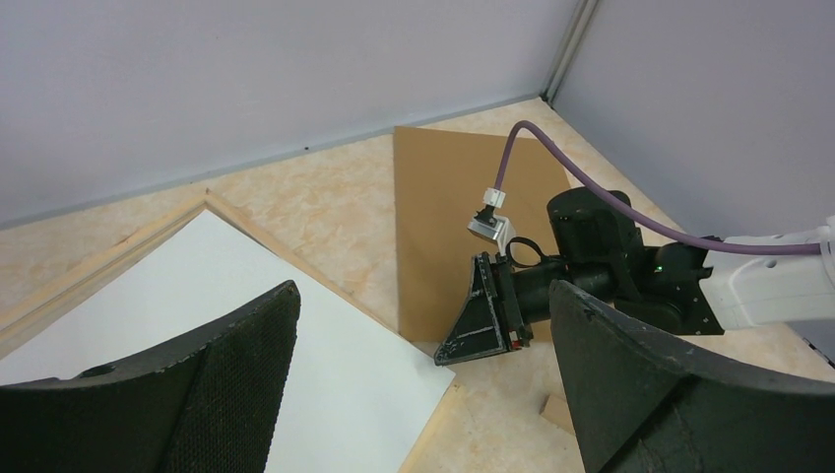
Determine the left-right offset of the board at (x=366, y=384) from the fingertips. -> 6.5 centimeters to the left
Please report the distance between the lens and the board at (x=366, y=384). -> 47.5 centimeters
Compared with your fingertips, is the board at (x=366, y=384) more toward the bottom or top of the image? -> bottom
